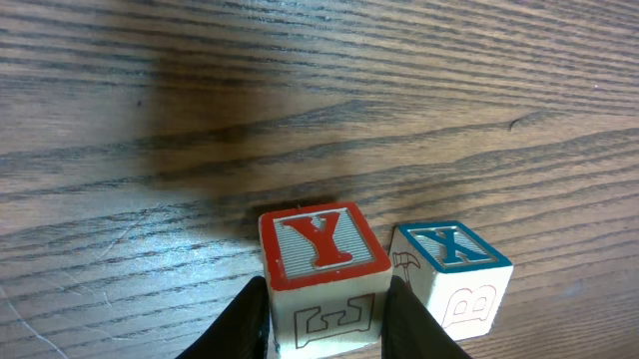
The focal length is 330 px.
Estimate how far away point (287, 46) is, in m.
0.089
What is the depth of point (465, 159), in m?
0.121
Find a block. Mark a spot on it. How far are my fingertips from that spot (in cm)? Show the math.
Where the fingertips would meet: pixel (317, 295), depth ≈ 9.5 cm
Block: pixel (326, 260), depth ≈ 8.4 cm
Forward = object depth - fingertip depth = 8.4 - 9.5 = -1.1 cm
Right of the fingertips ≈ 0.3 cm
Down from the fingertips ≈ -1.3 cm
Straight-line distance = sqrt(forward^2 + right^2 + down^2) = sqrt((-1.1)^2 + 0.3^2 + (-1.3)^2) = 1.7 cm
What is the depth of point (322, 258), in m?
0.084
